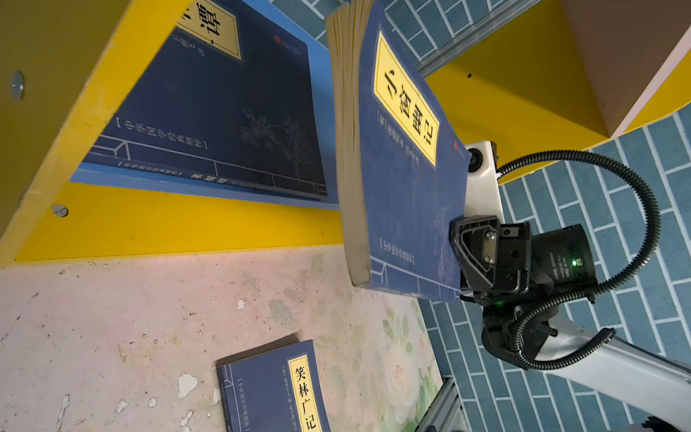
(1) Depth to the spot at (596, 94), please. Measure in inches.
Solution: 17.2 inches
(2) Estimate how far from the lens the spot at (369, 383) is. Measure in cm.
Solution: 50.5 centimeters
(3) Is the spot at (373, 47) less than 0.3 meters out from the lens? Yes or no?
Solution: Yes
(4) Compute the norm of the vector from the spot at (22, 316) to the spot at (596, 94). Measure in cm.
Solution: 62.4 centimeters
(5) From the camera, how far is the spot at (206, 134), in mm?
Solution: 187 millimeters
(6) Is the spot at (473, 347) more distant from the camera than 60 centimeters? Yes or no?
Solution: Yes
